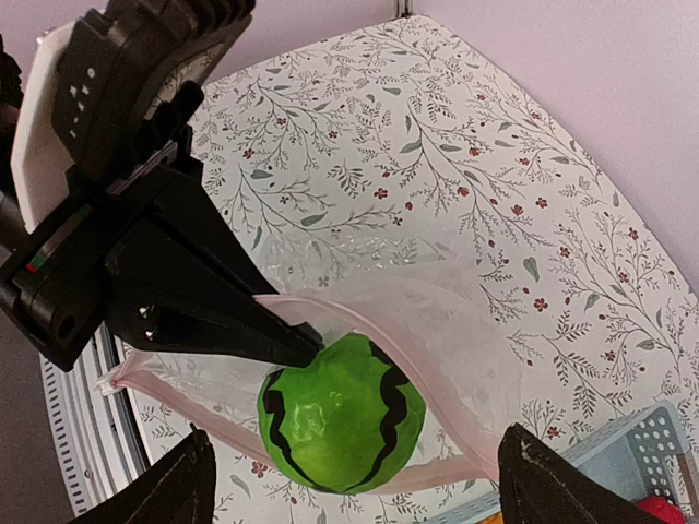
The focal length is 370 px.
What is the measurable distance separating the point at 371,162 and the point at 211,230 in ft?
1.292

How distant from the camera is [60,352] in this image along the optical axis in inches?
3.98

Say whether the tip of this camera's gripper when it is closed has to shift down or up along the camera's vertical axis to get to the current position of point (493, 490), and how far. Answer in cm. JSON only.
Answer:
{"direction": "down", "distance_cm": 17.6}

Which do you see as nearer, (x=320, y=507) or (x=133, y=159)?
(x=133, y=159)

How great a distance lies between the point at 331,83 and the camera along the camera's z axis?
1.887ft

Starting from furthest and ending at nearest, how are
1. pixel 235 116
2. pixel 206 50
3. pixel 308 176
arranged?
pixel 235 116
pixel 308 176
pixel 206 50

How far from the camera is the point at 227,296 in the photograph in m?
0.115

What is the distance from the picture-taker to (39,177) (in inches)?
3.07

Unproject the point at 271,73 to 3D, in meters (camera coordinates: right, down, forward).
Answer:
(-0.144, -0.336, 0.606)

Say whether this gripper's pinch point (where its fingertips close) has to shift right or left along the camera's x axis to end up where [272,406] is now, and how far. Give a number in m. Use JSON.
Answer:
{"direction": "left", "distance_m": 0.033}

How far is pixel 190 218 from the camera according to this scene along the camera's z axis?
0.385 feet

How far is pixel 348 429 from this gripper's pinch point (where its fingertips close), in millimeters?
38

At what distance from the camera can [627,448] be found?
29.2 cm

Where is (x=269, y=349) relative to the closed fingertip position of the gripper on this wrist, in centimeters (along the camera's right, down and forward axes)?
(-3.2, -1.8, 4.2)

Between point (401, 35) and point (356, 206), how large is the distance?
0.422 m

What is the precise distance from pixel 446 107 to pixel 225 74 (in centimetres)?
44.5

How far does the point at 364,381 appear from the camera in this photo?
5.32 inches

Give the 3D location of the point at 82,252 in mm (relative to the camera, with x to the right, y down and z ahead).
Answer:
(-80, -2, 91)

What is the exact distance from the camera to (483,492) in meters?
0.301

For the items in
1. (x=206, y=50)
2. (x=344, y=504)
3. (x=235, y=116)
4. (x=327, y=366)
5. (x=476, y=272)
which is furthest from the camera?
(x=235, y=116)

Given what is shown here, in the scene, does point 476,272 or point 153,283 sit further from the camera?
point 476,272

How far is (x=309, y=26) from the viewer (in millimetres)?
662

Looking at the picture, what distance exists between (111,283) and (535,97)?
643 millimetres

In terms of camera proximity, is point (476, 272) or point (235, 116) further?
point (235, 116)

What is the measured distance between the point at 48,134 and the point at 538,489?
5.86 inches

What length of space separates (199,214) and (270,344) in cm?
5.2

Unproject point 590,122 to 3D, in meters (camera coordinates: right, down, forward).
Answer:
(0.357, -0.204, 0.451)
